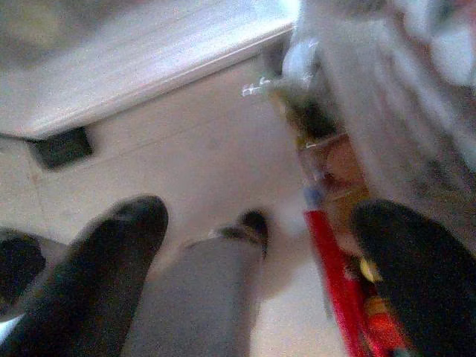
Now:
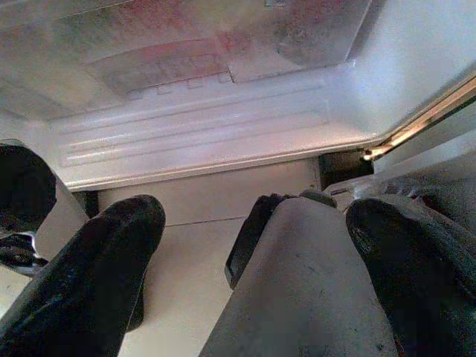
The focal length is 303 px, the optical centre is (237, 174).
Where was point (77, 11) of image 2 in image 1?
out of view
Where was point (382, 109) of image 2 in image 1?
out of view
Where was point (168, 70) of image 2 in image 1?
out of view
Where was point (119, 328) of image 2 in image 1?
on the gripper
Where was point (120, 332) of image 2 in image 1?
on the gripper
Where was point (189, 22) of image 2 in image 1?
out of view
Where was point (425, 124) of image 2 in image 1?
out of view
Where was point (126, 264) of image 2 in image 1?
on the gripper
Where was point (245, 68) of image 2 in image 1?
out of view
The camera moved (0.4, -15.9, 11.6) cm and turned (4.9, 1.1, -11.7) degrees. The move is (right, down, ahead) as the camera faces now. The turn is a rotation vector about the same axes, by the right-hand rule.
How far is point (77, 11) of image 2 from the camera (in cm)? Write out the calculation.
In image 1: out of view, so can't triangulate
Depth by eye ~ 25.3 cm
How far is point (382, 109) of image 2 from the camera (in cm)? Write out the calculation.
In image 1: out of view, so can't triangulate
Depth by eye ~ 37.1 cm
